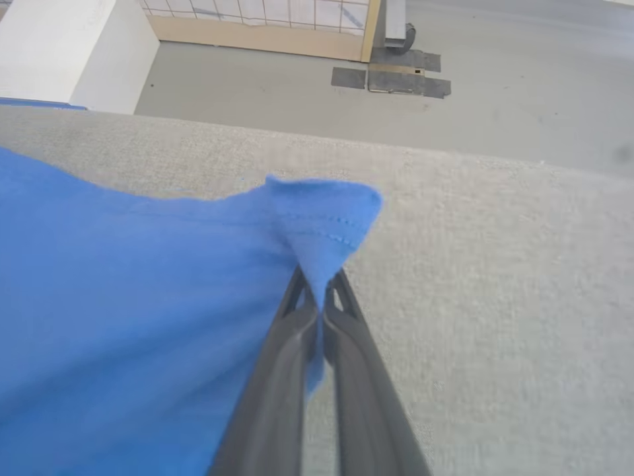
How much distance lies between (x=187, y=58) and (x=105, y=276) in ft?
2.32

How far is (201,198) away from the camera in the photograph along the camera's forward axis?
8.56 inches

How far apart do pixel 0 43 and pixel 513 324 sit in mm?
880

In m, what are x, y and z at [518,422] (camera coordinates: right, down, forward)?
(0.110, 0.100, 0.176)

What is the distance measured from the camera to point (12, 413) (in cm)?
15.5

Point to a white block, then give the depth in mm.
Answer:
(63,53), 533 mm

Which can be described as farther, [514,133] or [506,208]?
[514,133]

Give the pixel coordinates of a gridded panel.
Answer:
(254, 13)

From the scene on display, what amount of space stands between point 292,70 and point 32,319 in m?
0.68

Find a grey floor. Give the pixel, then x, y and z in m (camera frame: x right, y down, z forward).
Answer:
(545, 79), at (0.502, -0.348, 0.710)

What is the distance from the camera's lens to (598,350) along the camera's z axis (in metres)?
0.19

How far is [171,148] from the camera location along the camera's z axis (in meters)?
0.24

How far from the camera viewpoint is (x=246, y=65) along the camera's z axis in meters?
0.71

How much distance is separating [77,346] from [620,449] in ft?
0.98

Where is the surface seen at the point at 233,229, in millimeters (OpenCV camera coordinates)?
(-49, -5, 192)

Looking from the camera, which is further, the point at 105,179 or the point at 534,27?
the point at 534,27

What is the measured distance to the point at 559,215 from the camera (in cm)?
22.8

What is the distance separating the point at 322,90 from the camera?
690 millimetres

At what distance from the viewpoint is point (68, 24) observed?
554 millimetres
